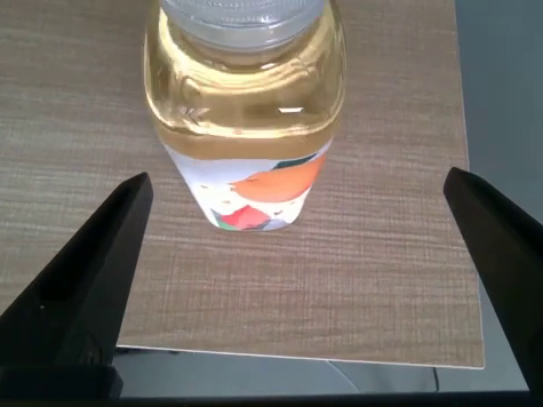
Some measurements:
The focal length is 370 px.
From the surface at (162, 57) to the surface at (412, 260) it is 197 mm.
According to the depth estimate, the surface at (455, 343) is 227 mm from the camera.
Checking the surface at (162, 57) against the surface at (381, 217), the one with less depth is the surface at (162, 57).
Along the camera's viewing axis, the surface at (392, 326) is 228 mm out.
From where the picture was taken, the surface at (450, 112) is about 263 mm away.
